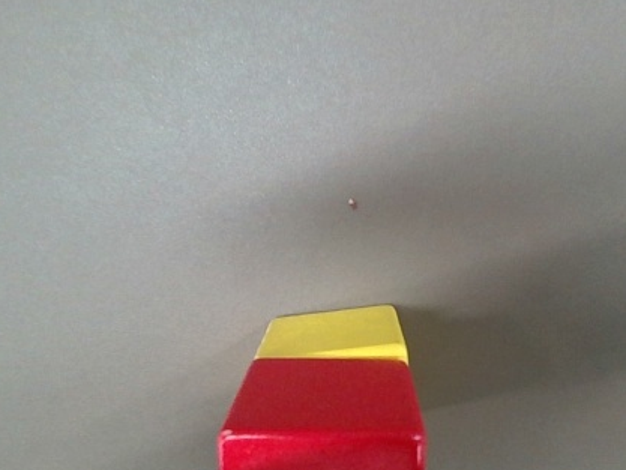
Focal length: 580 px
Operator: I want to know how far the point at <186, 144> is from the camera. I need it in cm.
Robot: 22.5
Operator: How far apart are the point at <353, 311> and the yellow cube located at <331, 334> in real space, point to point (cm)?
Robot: 2.5
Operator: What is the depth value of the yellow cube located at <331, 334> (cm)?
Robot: 20.4
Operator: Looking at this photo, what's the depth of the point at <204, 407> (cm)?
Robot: 24.0
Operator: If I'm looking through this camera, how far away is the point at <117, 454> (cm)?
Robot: 24.5
